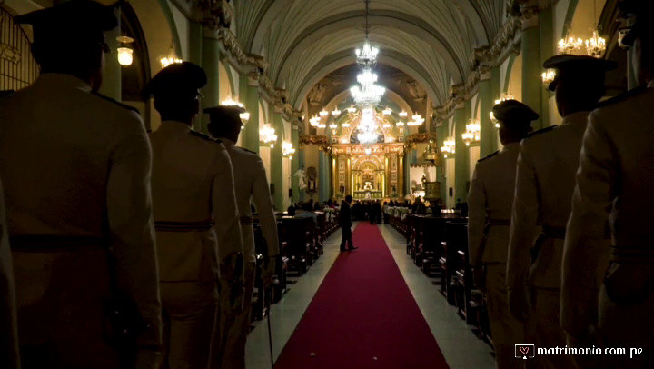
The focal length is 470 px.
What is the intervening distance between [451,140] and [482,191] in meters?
19.5

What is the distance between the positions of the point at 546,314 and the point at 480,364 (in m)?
2.05

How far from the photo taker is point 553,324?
2328 mm

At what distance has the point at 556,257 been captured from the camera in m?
2.32

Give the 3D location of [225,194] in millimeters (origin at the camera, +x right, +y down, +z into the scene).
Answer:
(-564, 53, 2623)

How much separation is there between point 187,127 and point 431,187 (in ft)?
73.5

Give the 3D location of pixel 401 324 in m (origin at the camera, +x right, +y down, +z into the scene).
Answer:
(0.87, 1.64, 5.51)

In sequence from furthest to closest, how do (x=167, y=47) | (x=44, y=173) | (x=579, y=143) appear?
(x=167, y=47), (x=579, y=143), (x=44, y=173)

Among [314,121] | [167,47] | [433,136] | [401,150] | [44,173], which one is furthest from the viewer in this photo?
[401,150]

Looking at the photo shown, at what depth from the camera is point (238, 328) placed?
309 cm

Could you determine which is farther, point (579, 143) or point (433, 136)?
point (433, 136)

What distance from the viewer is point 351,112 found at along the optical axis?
34.8 m

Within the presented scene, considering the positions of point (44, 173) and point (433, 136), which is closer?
point (44, 173)

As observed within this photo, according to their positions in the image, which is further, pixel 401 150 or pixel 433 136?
pixel 401 150

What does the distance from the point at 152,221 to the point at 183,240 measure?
3.15 feet

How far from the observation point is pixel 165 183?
8.30 feet

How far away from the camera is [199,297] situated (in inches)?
96.8

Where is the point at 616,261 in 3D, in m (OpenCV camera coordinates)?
(0.91, 0.24, 1.48)

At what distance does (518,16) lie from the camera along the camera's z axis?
36.5ft

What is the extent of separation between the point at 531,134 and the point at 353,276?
22.7 feet

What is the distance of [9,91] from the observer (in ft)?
5.22

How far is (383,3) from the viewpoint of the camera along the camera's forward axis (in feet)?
70.9

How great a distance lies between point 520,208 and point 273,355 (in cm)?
293
